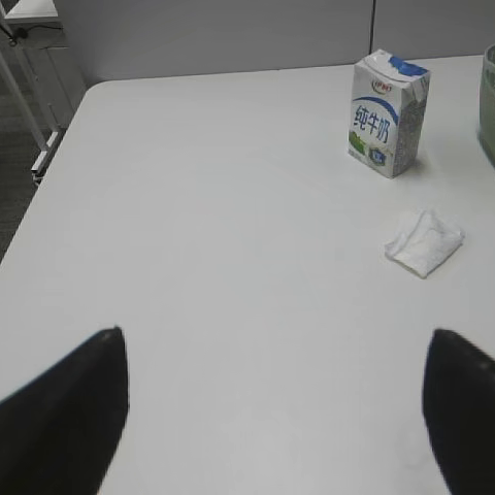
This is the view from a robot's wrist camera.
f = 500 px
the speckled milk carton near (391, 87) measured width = 0.07 meters.
